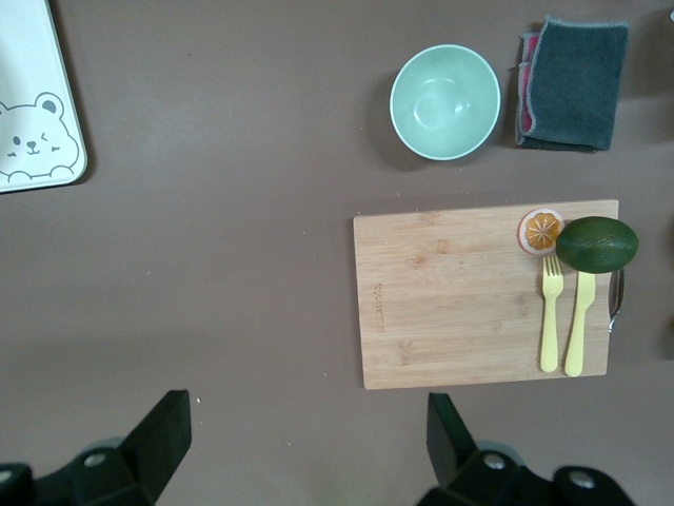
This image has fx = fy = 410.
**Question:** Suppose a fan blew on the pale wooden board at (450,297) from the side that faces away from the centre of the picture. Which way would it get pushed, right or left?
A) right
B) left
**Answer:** B

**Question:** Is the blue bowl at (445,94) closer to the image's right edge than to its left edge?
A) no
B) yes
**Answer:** B

